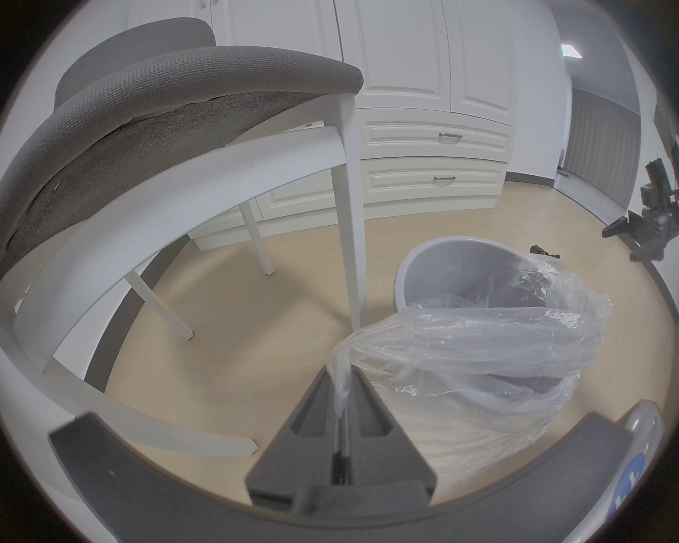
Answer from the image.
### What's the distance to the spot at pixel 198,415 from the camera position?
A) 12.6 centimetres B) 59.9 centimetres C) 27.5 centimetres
C) 27.5 centimetres

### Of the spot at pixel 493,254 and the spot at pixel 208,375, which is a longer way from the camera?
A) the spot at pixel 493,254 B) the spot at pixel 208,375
B) the spot at pixel 208,375

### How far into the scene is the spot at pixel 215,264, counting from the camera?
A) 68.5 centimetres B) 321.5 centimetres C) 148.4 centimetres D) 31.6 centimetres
A) 68.5 centimetres

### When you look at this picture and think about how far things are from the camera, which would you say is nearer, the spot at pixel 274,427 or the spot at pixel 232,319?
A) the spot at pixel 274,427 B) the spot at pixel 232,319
A) the spot at pixel 274,427

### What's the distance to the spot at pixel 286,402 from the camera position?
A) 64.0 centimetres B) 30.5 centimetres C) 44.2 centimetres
B) 30.5 centimetres

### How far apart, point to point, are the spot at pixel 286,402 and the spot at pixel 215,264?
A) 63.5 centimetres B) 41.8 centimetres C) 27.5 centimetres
A) 63.5 centimetres

